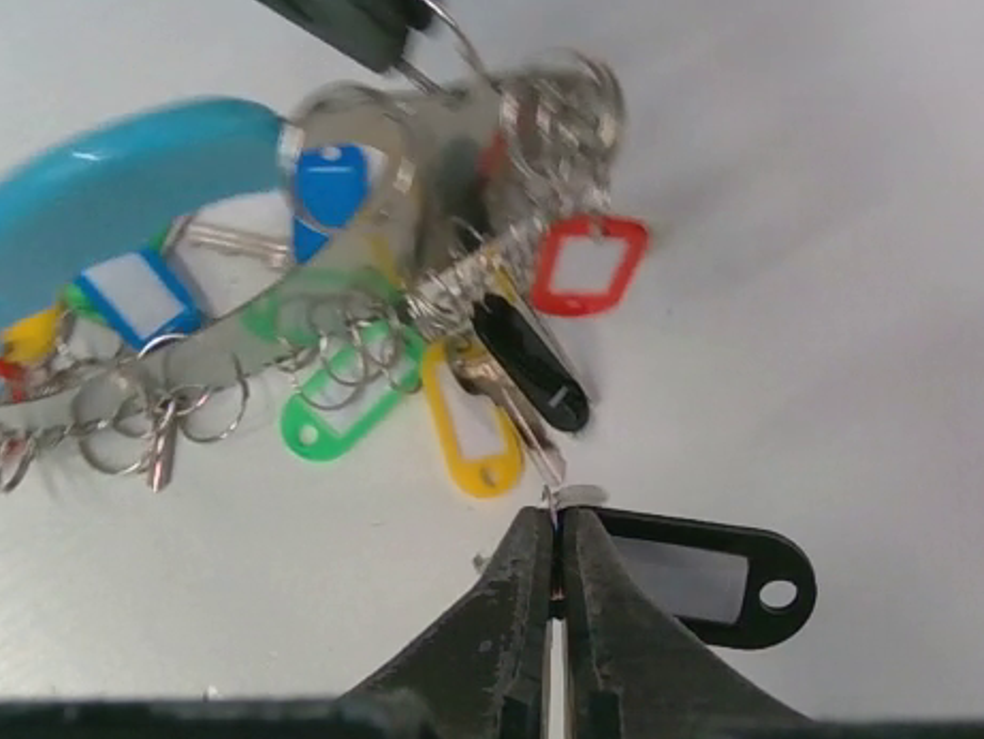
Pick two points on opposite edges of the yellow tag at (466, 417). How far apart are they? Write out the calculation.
Physical size ≈ 4.7 cm
Opposite edges: (435, 347), (500, 494)
Size in pixels = sqrt((500 - 435)^2 + (494 - 347)^2) = 161 px
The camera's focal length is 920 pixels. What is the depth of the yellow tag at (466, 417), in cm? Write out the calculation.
Depth = focal length * physical size / size in pixels = 920 * 4.7 / 161 = 26.9 cm
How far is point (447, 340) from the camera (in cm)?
26.9
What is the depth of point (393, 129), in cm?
14.7
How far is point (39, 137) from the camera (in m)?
0.274
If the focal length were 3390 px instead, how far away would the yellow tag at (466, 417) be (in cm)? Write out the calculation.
Depth = focal length * physical size / size in pixels = 3390 * 4.7 / 161 = 99.0 cm
